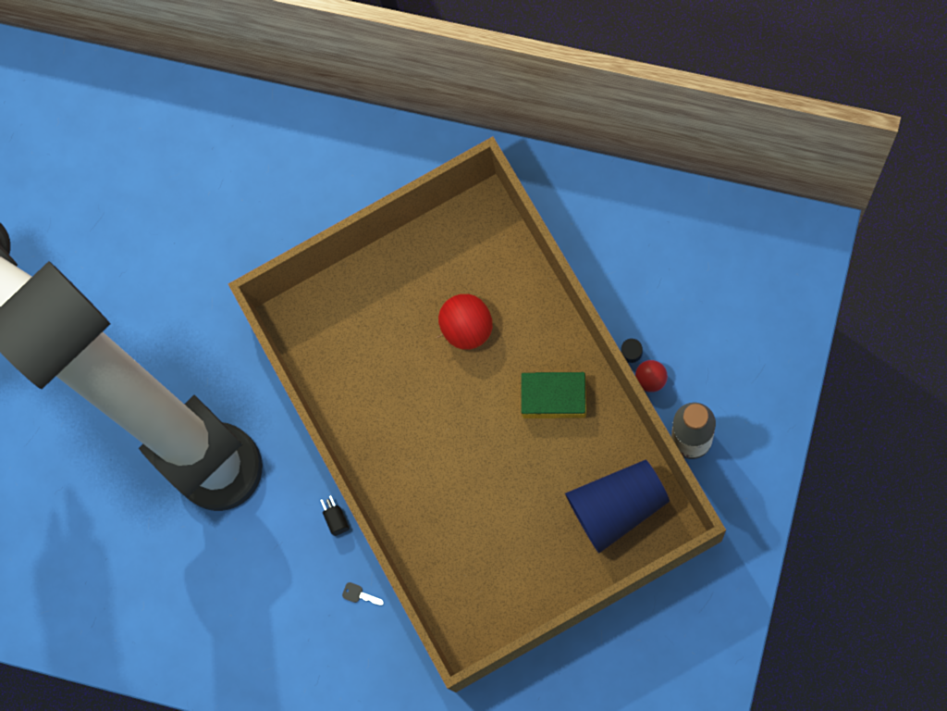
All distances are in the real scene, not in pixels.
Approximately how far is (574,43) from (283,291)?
112.7 centimetres

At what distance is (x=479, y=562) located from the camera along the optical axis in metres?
2.527

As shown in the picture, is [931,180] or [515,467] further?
[931,180]

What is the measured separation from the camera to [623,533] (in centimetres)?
246.8

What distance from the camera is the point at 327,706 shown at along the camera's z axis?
2.506 metres

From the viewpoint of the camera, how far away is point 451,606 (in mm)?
2518

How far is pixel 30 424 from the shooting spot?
103.16 inches

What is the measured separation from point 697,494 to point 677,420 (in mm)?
96

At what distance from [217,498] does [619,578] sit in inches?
21.29

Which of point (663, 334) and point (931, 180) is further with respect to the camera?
point (931, 180)

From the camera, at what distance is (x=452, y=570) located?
2.528 m

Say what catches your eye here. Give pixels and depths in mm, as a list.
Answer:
- cup (617, 503): 2446 mm
- sponge (553, 394): 2529 mm

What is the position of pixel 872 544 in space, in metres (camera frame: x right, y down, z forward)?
(0.687, 0.325, 3.296)

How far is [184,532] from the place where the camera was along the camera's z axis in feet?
8.434

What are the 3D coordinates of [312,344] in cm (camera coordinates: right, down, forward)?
(-22.0, -1.4, 261.0)

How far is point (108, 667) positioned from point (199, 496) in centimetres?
25.5

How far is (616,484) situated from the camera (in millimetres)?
2457
